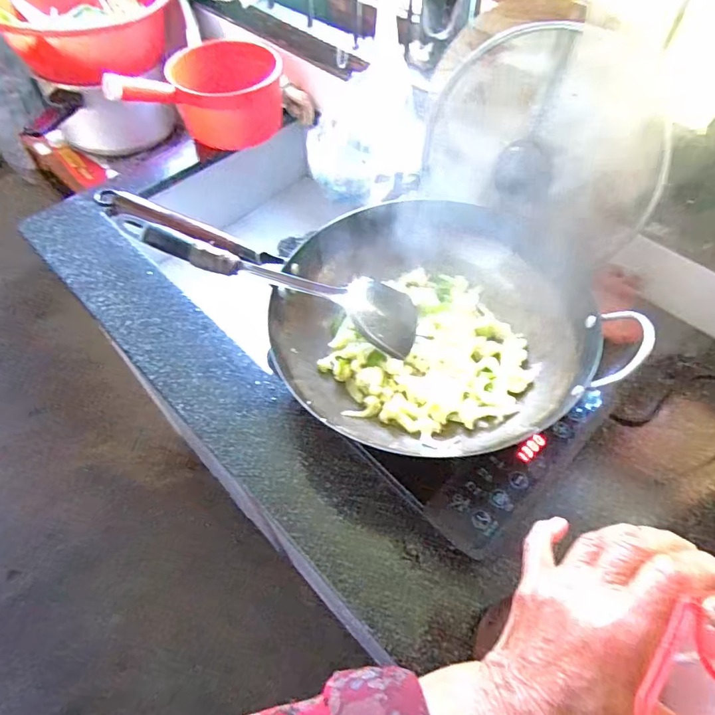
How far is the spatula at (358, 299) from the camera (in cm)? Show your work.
Endpoints: (125, 220), (410, 350)
Real size ≈ 34.5 cm
Size in the image = √((410 - 125)² + (350 - 220)²) = 313 px
Focal length ≈ 470 px
Distance from the camera = focal length · real size / size in the image = 470 · 34.5 / 313 = 51.8 cm
